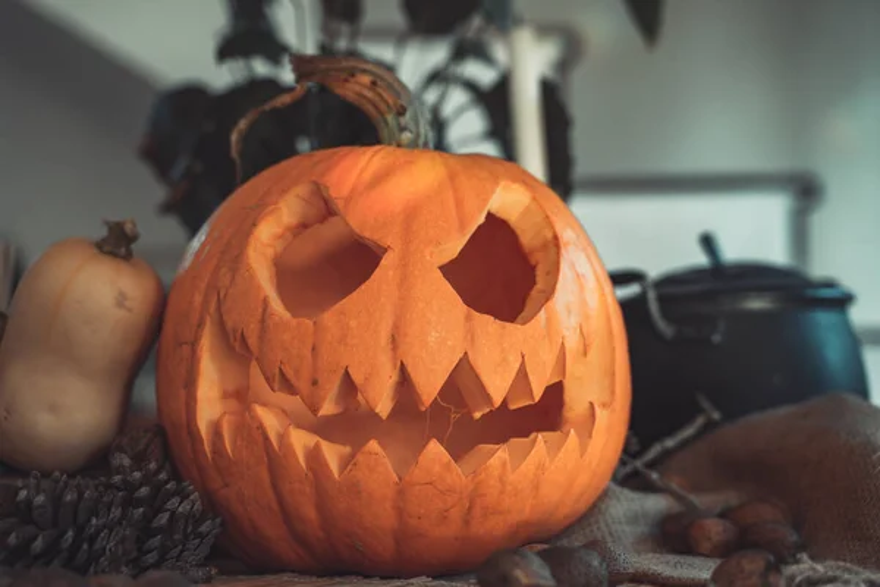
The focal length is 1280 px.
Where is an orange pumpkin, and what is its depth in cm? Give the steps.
Position in the image: (392, 352)
Edge pixels: (242, 124), (515, 542)
Span in pixels = √((515 - 242)² + (542 - 124)²) = 499 px
Physical span ≈ 28.7 cm
Depth = focal length × physical span / span in pixels = 1280 × 28.7 / 499 = 73.6 cm
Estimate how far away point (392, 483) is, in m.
0.70
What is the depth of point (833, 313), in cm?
99.3
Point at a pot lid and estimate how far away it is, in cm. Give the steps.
Position in the image: (738, 278)
Edge pixels: (654, 281), (848, 294)
Span in pixels = √((848 - 654)² + (294 - 281)²) = 194 px
Physical span ≈ 15.3 cm
Depth = focal length × physical span / span in pixels = 1280 × 15.3 / 194 = 100.9 cm
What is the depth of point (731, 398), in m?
0.98
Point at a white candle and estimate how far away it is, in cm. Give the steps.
Position in the image: (527, 101)
Edge pixels: (521, 24), (536, 176)
Span in pixels = √((536 - 521)² + (176 - 24)²) = 153 px
Physical span ≈ 13.3 cm
Depth = focal length × physical span / span in pixels = 1280 × 13.3 / 153 = 111.3 cm
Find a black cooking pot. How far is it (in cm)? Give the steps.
Position in the image: (735, 342)
Edge pixels: (629, 348), (852, 333)
Span in pixels = √((852 - 629)² + (348 - 333)²) = 224 px
Physical span ≈ 17.2 cm
Depth = focal length × physical span / span in pixels = 1280 × 17.2 / 224 = 98.3 cm
